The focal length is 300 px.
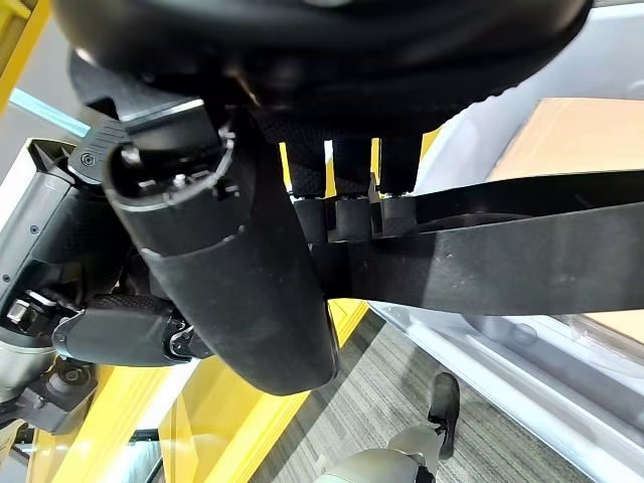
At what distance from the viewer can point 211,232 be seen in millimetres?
54

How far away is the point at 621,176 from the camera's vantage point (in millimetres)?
115

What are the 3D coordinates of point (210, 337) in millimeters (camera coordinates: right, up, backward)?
(-25, -20, -69)

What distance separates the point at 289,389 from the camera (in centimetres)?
8.9

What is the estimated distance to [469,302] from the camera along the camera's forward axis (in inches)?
3.38

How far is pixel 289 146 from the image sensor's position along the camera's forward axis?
0.101 metres

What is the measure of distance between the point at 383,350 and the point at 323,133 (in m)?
0.824

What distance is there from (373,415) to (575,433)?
566mm

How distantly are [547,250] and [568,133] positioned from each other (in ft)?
1.365

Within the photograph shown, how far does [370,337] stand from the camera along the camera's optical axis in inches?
33.83

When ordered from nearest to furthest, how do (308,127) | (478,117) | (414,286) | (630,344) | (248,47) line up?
(248,47)
(308,127)
(414,286)
(630,344)
(478,117)

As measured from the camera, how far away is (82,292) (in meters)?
0.167

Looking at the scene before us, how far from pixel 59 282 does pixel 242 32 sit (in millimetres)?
181

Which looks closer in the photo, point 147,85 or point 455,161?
point 147,85

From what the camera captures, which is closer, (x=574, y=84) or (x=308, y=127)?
(x=308, y=127)

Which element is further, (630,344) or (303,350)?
(630,344)

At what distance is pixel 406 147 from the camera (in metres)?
0.103

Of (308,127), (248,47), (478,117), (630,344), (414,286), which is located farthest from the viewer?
(478,117)

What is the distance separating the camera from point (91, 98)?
0.050 metres

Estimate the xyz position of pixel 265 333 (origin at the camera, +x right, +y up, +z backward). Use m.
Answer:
(-0.014, -0.020, -0.071)

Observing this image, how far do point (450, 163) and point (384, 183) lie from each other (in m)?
0.334

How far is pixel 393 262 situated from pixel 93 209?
142mm

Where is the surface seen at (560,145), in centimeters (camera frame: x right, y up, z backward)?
(29.4, 12.6, -37.9)
